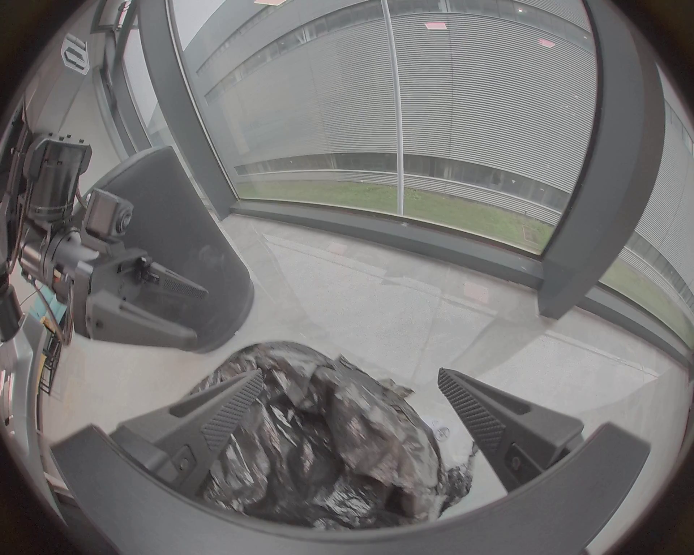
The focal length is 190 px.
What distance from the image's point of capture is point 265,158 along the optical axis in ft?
2.256

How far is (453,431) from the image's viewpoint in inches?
8.03

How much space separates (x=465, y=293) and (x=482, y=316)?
0.237 feet

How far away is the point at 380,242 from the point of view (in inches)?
22.60

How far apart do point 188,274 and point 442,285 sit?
0.570 meters

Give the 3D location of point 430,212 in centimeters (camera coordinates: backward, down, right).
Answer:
(-49.8, -18.8, 24.2)

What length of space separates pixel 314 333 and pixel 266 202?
74.4 cm

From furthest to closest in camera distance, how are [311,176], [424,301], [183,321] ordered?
[311,176] > [424,301] > [183,321]

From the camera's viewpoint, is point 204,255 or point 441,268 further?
point 441,268

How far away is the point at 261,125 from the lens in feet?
1.858

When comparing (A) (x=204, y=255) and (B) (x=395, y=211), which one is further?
(B) (x=395, y=211)

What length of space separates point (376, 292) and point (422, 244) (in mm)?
192

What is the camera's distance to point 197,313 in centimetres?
32.7

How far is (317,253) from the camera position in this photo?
60.3 cm

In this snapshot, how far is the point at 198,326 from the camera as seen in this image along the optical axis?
13.29 inches

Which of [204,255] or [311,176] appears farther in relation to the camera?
[311,176]

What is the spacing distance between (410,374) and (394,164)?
20.28 inches

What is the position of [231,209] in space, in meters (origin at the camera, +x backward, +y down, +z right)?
(-0.923, -0.384, -0.650)

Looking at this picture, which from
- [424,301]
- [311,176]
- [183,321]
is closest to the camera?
[183,321]

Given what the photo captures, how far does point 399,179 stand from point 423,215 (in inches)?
4.92

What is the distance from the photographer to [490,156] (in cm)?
30.7

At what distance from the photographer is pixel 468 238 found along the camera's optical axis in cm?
47.7

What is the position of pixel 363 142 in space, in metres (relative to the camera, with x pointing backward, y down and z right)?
(-0.456, -0.378, 0.048)
